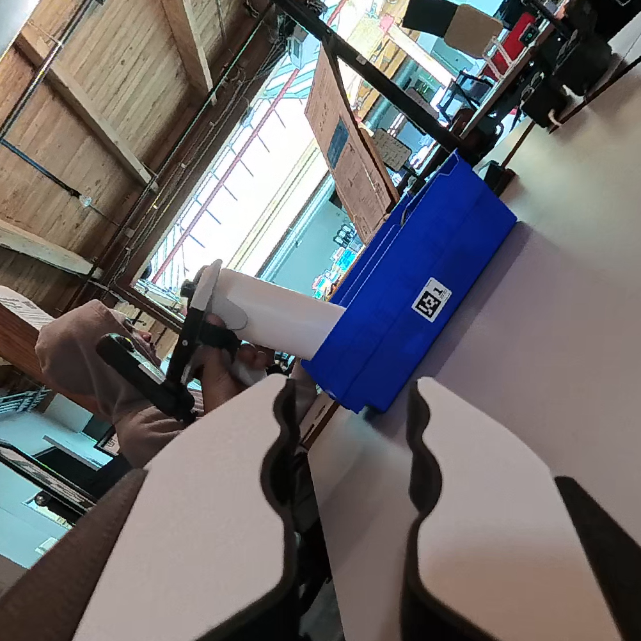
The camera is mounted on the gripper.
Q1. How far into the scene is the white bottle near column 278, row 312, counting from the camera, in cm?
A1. The camera is 57.1 cm from the white bottle near column 278, row 312.

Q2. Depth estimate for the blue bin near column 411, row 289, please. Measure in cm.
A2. 56.8 cm.

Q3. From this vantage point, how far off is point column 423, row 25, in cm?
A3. About 283.3 cm.

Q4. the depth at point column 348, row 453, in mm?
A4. Maybe 598 mm.

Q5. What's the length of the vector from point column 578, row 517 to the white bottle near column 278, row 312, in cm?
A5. Roughly 50.1 cm in a straight line.

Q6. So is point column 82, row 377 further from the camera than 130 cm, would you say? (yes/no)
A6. No.

